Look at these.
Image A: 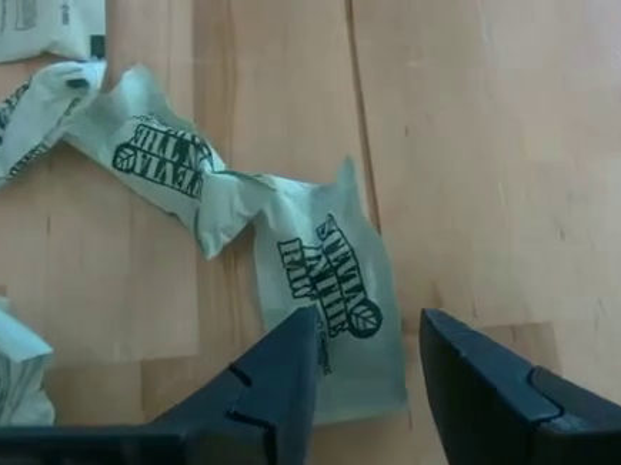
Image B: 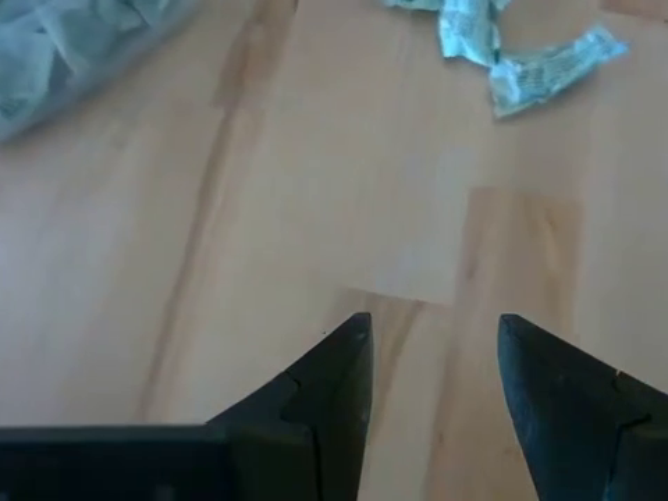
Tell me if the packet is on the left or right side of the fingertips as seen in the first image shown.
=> Left
